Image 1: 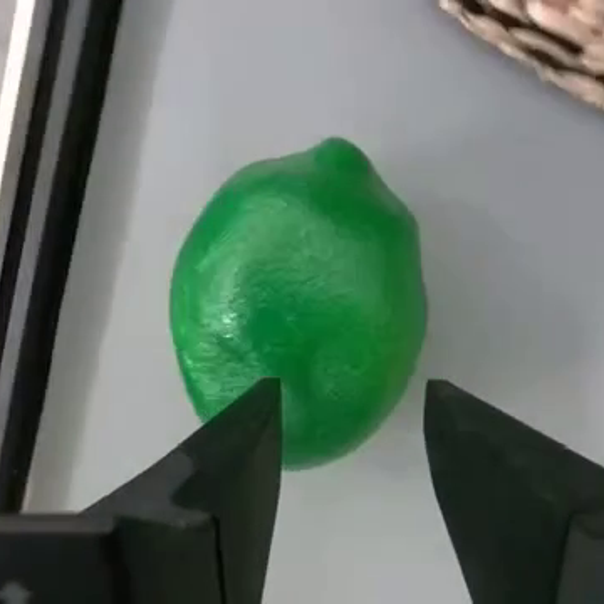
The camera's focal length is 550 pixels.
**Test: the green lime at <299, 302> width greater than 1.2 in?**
Yes.

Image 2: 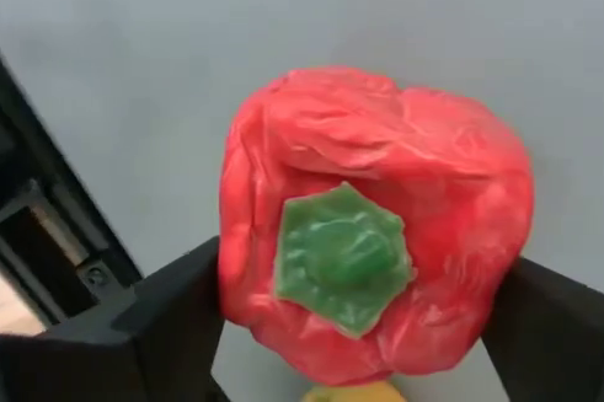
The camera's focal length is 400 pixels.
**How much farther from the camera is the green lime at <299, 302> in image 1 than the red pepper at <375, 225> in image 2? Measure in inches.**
1.7

